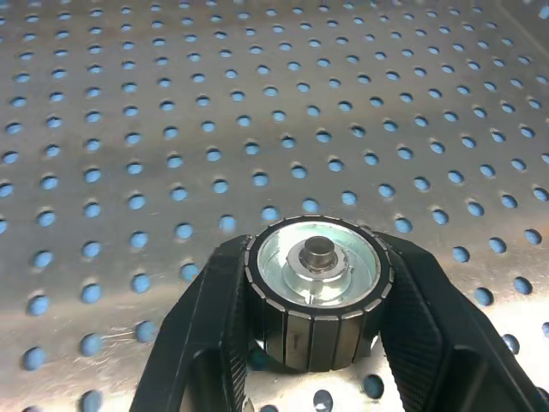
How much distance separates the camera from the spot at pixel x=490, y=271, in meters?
0.124
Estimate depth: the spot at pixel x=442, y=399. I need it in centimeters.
6.1
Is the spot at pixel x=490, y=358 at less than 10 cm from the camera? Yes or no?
Yes.
